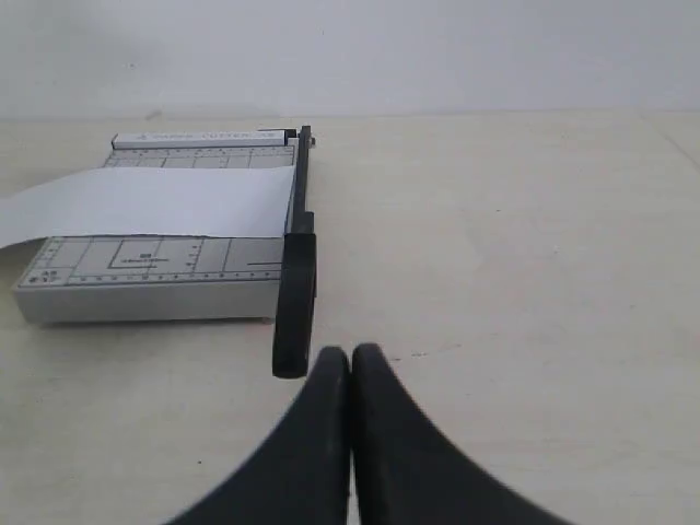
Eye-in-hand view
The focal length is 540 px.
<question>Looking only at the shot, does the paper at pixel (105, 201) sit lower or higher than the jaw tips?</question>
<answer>higher</answer>
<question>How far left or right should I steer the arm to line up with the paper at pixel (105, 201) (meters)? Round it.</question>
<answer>left: 0.20</answer>
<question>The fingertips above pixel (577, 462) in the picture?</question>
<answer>yes</answer>
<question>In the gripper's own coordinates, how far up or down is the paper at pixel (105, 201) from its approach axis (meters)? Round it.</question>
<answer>down: 0.05</answer>
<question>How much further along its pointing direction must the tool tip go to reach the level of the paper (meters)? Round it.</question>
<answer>0.33</answer>
